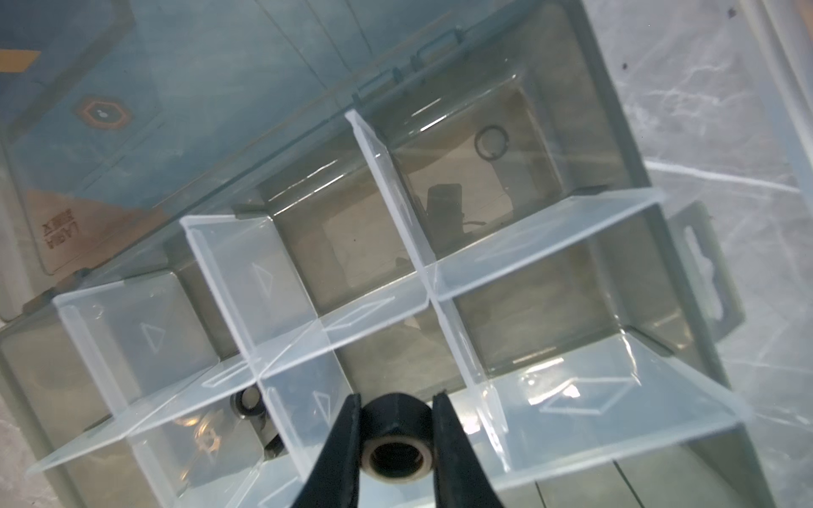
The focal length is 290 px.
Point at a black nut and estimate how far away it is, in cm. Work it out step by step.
Position in the image: (396, 418)
Edge pixels: (397, 393), (397, 482)
Span in the image = 482 - 393 = 89 px
Actual span: about 2.6 cm
Depth = focal length * actual span / span in the image = 290 * 2.6 / 89 = 8.5 cm
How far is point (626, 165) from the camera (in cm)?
9.0
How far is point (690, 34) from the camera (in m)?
0.120
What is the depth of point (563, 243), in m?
0.084
